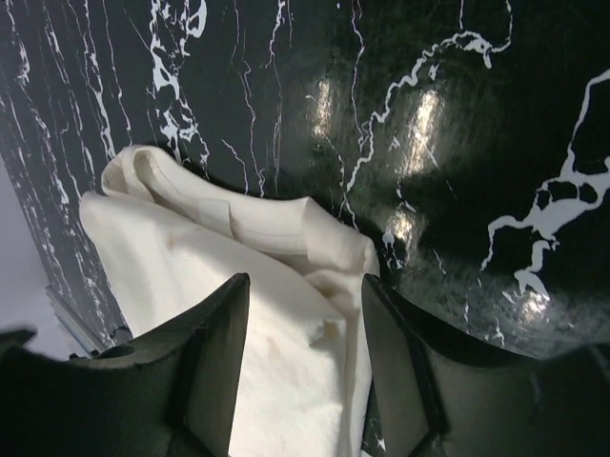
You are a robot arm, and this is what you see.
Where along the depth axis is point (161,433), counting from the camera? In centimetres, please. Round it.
6 centimetres.
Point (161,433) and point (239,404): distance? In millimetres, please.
207 millimetres.
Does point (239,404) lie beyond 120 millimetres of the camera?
Yes.
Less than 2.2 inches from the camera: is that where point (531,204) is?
No.
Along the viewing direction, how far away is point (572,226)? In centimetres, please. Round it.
12 centimetres.
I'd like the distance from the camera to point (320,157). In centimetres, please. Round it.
17 centimetres.
